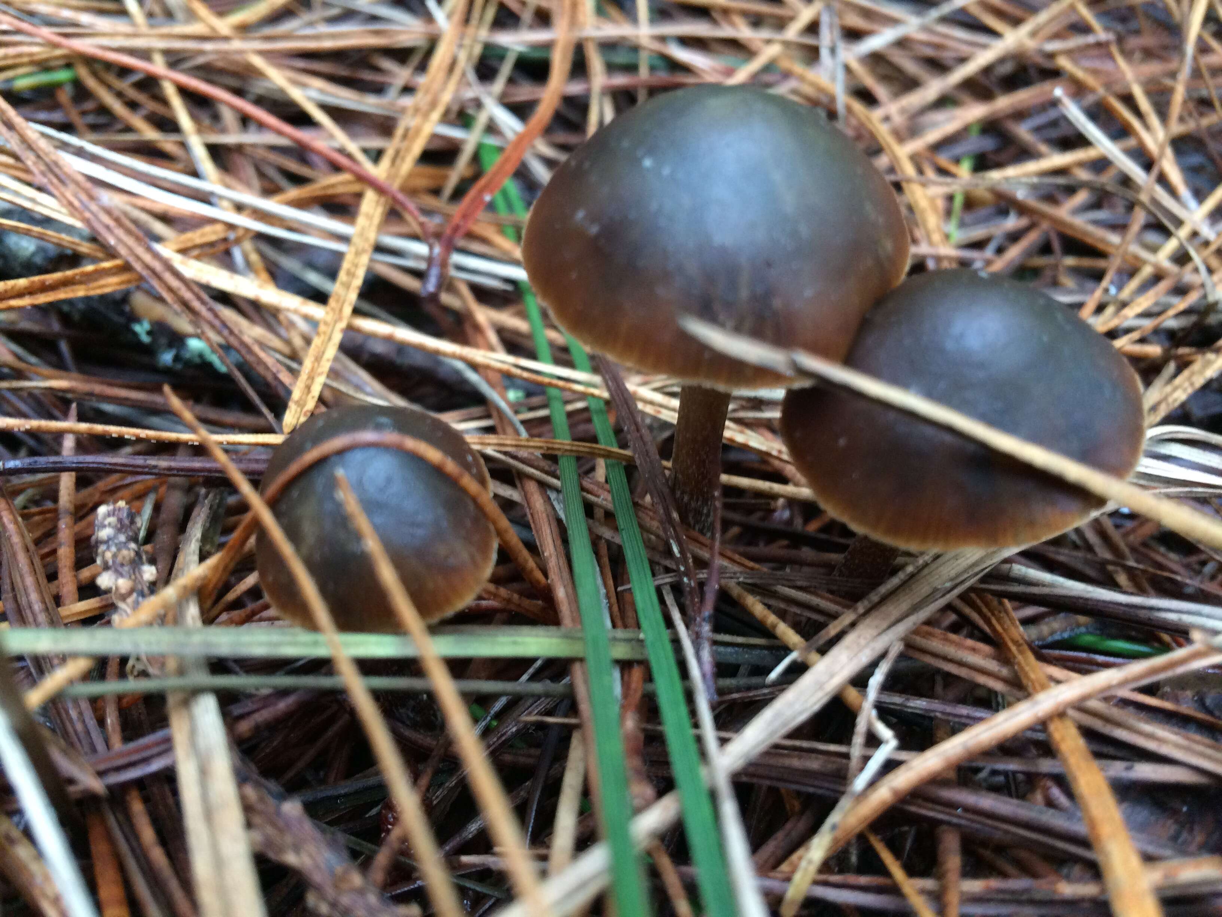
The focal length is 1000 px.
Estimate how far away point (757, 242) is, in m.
0.074
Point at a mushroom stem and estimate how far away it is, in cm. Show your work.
Position in the image: (698, 454)
Edges: (694, 528), (702, 385)
Size in the image = sqrt((702 - 694)^2 + (528 - 385)^2) = 143 px
Physical size: about 1.4 cm
Distance = focal length * physical size / size in the image = 1000 * 1.4 / 143 = 9.8 cm
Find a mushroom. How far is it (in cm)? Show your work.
Position in the image: (713, 247)
Edges: (573, 335), (863, 156)
Size in the image = sqrt((863 - 573)^2 + (335 - 156)^2) = 341 px
Physical size: about 2.6 cm
Distance = focal length * physical size / size in the image = 1000 * 2.6 / 341 = 7.6 cm
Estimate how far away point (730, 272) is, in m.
0.074
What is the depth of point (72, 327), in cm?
11.4
